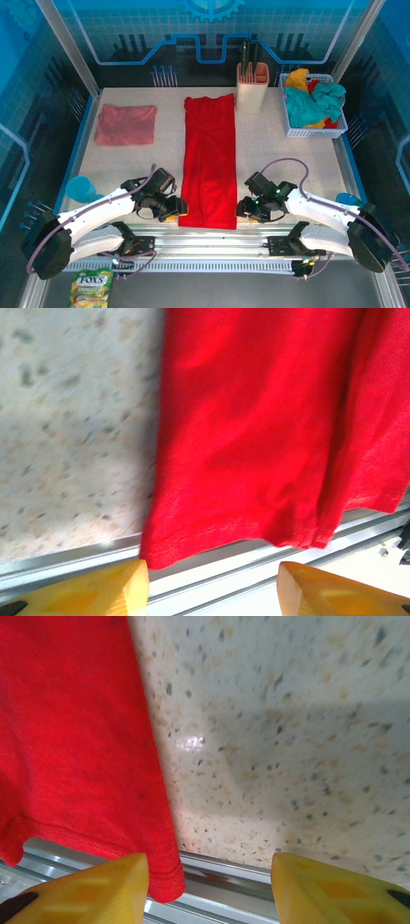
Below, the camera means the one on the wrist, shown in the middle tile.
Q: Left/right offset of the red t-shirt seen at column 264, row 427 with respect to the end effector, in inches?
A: From here, 0.9 in to the right.
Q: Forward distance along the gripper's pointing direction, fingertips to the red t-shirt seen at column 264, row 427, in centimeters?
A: Looks like 4.8 cm.
